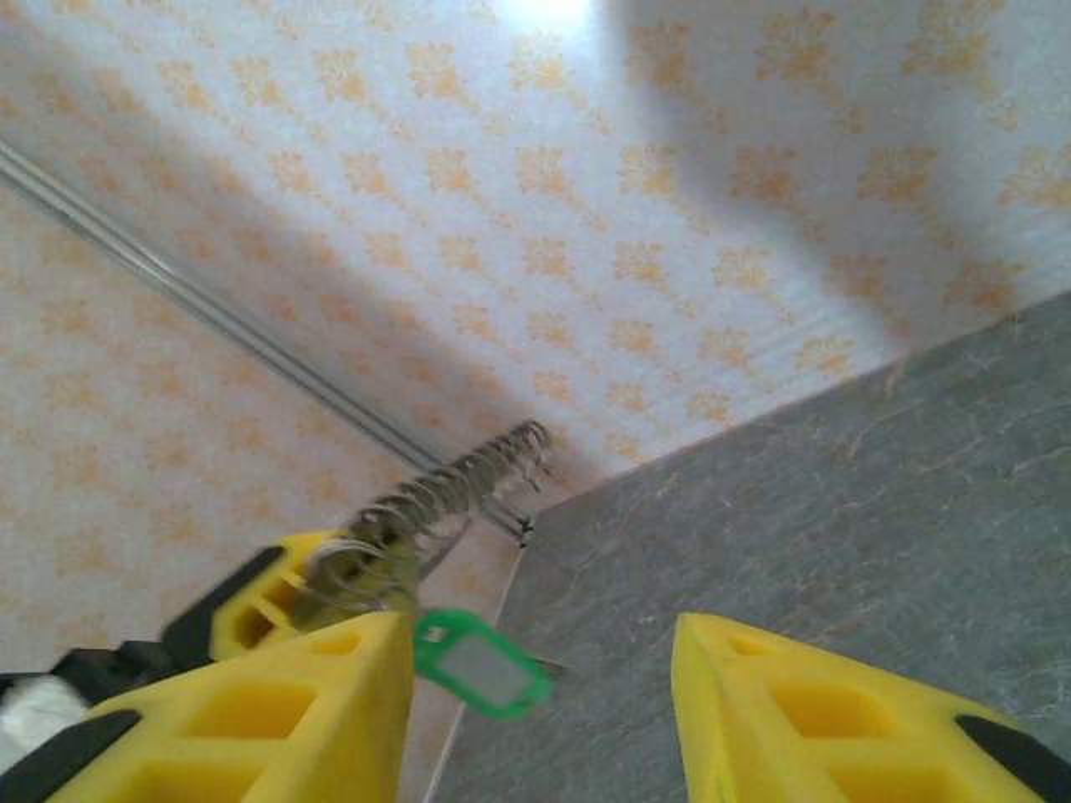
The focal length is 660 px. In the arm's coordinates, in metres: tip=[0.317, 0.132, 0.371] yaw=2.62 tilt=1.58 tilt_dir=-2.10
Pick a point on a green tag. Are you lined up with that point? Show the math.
Green tag: at (471, 639)
Going straight down, the gripper lands: below the picture
Gap right in the picture ≈ -0.064 m
Gap up in the picture ≈ 0.067 m
Picture right, in the arm's axes = (cos(yaw), sin(yaw)) = (cos(2.62), sin(2.62)) = (-0.867, 0.498)
Picture up, in the arm's axes = (-sin(yaw), cos(yaw)) = (-0.498, -0.867)
Move = gap right × picture right + gap up × picture up = -0.064 × (-0.867, 0.498) + 0.067 × (-0.498, -0.867) = (0.022, -0.090) m
Target = tip + move = (0.317, 0.132) + (0.022, -0.090) = (0.339, 0.042) m
Distance to move = √(0.022² + (-0.090)²) = 0.093 m
Lined up (within 0.02 m)? 0.093 ≥ 0.02, so no
